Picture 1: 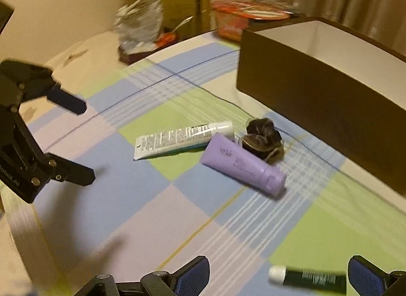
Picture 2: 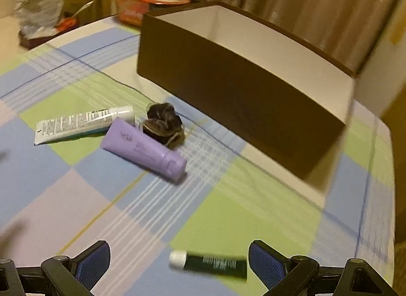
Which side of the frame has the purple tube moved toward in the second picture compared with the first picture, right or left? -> left
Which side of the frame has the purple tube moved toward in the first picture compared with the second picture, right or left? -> right
